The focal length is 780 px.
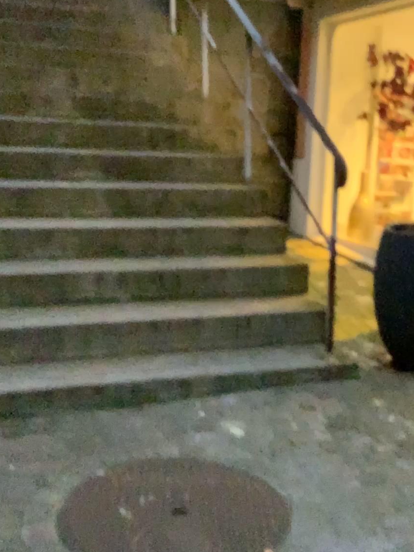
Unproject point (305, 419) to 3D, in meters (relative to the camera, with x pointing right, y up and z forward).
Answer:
(0.40, -0.59, 3.21)

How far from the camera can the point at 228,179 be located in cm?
472

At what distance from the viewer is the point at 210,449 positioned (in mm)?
2965

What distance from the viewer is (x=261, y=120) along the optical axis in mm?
4620

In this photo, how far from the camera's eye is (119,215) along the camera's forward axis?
4252 millimetres

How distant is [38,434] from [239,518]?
924 millimetres

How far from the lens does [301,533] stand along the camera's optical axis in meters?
2.42

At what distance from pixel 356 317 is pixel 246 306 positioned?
0.89 m

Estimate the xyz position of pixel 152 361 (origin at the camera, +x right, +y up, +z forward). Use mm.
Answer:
(-242, -377, 3490)

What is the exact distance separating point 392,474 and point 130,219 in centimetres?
208

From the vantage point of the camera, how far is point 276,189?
181 inches

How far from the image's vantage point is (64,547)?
90.9 inches

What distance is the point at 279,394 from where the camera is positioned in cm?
345

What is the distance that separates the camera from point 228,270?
4137mm

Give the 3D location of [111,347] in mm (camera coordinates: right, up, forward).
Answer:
(-430, -321, 3588)
